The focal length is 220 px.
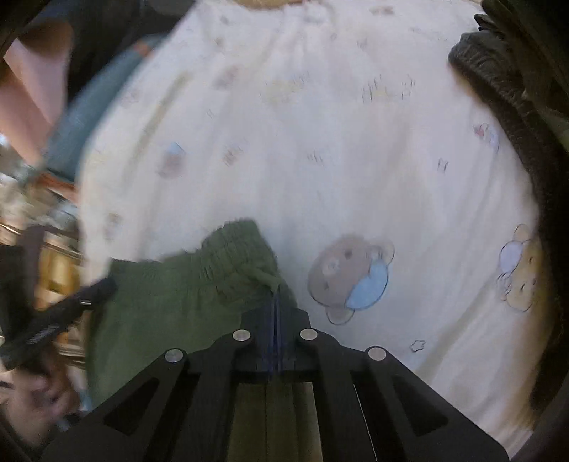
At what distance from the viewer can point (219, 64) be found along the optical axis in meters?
0.347

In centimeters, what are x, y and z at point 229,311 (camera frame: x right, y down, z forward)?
(-3.4, 5.4, 14.7)

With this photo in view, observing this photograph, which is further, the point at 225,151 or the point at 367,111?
the point at 225,151

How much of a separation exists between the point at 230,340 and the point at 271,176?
0.152m

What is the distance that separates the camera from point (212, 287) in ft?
0.519

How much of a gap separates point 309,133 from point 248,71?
22.0 centimetres

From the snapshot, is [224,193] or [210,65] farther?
[210,65]

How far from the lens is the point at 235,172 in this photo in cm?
21.8

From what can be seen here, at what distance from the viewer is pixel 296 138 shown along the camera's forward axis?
199 millimetres

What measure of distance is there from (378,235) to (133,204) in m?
0.329

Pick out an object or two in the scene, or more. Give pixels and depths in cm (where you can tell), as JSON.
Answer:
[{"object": "dark garment", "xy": [498, 89]}, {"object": "pants", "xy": [177, 302], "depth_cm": 16.5}, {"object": "teal blanket", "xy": [89, 117]}]

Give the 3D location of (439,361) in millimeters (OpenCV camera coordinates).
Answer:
(101, 77, 90)

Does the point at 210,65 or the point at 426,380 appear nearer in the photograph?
the point at 426,380

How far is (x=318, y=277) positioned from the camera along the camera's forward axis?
15.0 cm

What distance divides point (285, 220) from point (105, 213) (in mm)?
344

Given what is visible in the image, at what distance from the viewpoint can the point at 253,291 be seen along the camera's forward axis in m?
0.146

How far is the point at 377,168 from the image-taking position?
6.03 inches

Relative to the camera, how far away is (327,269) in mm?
149
